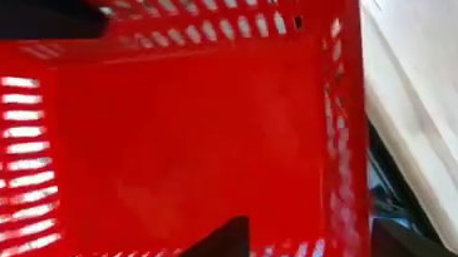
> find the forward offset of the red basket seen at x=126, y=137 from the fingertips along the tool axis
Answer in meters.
0.098 m.
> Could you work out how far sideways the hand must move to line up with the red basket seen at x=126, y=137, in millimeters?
Left 88 mm.
